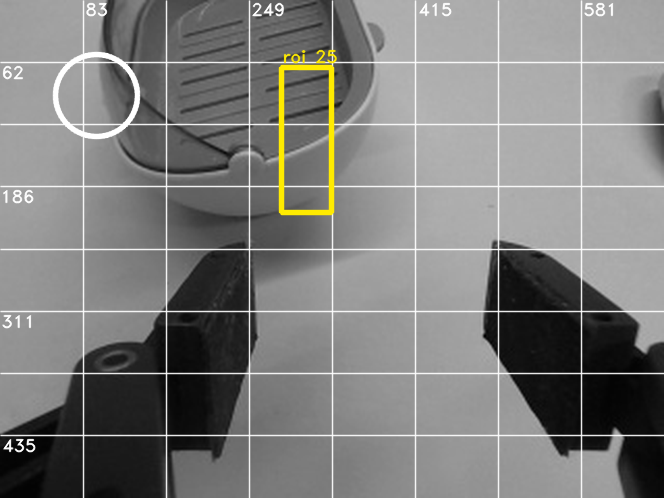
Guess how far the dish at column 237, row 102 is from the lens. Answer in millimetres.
About 159 millimetres.
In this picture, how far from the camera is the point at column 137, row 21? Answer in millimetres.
About 171 millimetres.
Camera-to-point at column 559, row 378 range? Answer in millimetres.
About 77 millimetres.
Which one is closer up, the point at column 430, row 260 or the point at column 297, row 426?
The point at column 297, row 426.
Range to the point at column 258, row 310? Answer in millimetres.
About 150 millimetres.
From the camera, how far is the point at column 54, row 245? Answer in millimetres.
About 154 millimetres.
